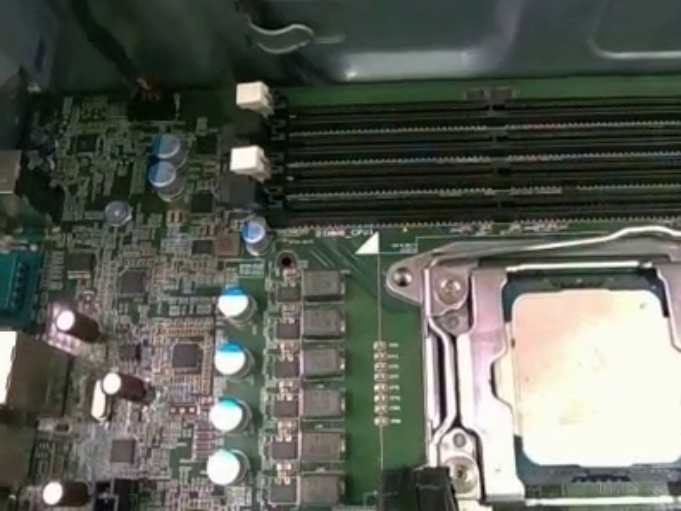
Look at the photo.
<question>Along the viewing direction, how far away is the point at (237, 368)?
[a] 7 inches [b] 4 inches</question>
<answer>a</answer>
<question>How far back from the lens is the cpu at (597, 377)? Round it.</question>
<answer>7 inches</answer>
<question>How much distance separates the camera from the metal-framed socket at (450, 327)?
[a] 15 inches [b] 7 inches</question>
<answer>b</answer>
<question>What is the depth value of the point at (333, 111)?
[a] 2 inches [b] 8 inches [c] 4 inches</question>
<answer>b</answer>
